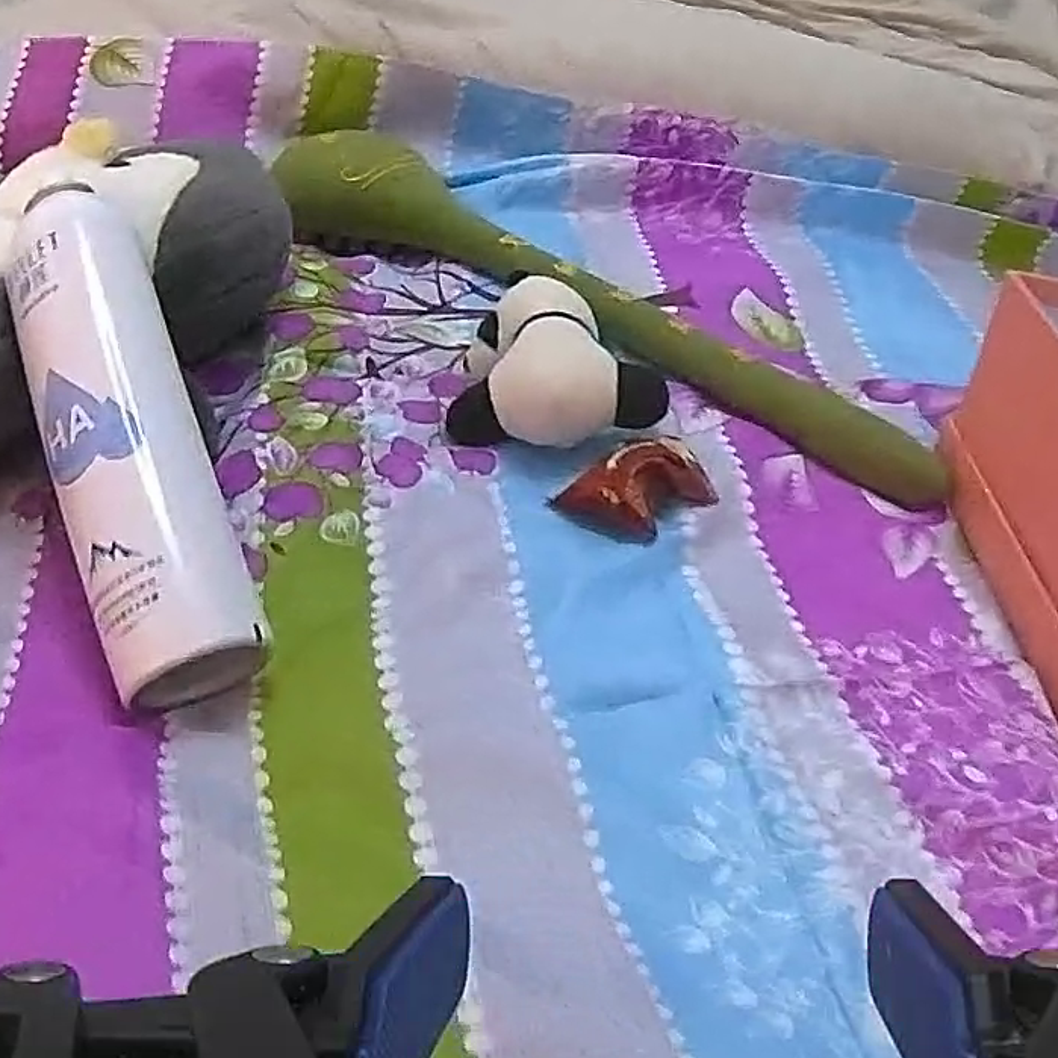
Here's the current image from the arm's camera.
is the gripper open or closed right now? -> it's open, with a wide gap between the two jaws.
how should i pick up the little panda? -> grip its round body gently
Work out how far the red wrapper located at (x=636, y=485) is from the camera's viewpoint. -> 0.501 m
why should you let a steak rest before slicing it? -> resting helps the meat hold on to its juices when you cut it.
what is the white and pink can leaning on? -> the grey and white plush
